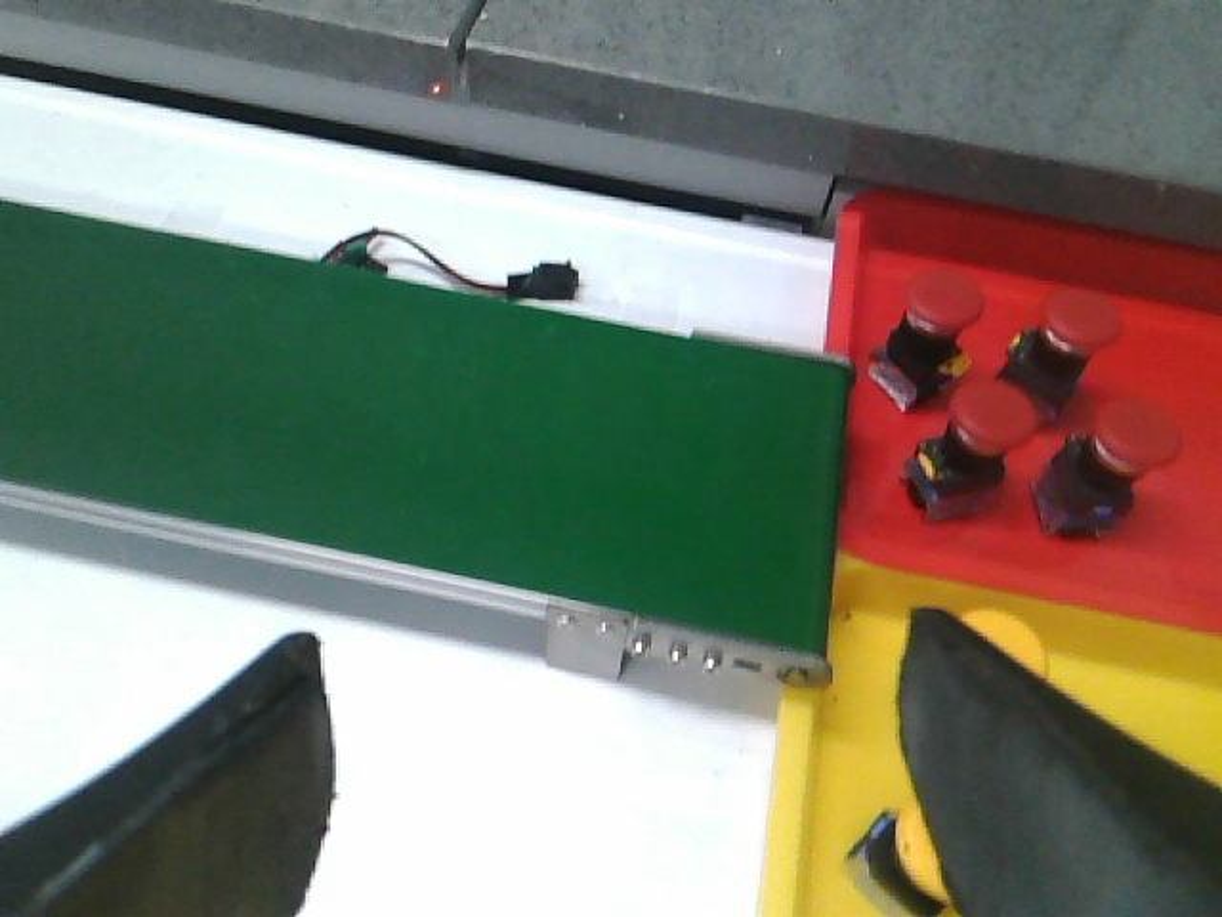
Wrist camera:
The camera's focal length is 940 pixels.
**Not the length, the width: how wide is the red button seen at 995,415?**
0.036 m.

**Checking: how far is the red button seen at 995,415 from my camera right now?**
0.419 m.

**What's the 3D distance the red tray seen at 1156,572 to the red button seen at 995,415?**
0.130 m.

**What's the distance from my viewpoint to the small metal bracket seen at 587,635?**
0.387 m.

